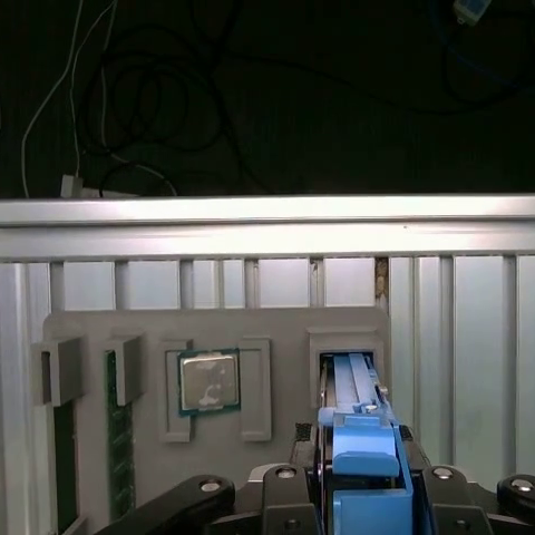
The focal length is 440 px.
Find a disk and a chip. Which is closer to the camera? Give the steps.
Disk: pixel (356, 391), depth: about 17.6 cm
Chip: pixel (208, 382), depth: about 25.5 cm
Compare the depths: 17.6 < 25.5
Closer to the camera: disk
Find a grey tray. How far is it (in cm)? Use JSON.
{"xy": [87, 334], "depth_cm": 25.8}
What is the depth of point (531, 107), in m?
1.107
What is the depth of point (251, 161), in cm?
108.9
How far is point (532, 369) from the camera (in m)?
0.276
